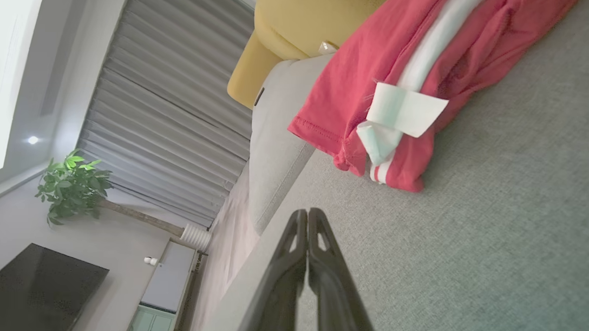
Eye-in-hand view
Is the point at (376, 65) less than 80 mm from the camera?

no

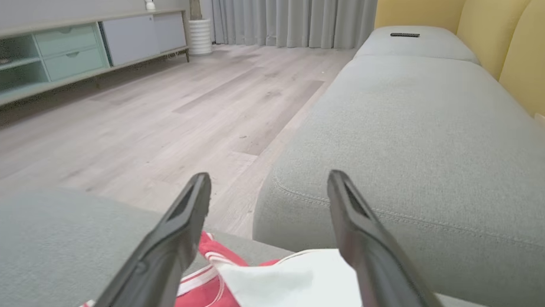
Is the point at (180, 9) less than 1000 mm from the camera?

no

